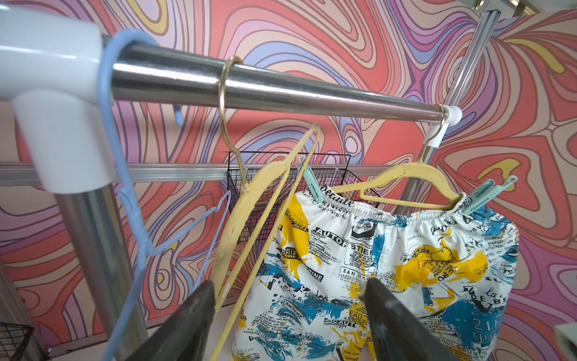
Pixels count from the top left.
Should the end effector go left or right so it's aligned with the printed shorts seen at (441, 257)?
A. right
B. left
A

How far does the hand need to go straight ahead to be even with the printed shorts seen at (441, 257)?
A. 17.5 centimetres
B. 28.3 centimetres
A

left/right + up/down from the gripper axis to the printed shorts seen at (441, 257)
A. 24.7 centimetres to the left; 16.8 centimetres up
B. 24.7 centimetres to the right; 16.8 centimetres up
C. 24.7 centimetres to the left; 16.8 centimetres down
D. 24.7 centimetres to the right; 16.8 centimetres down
D

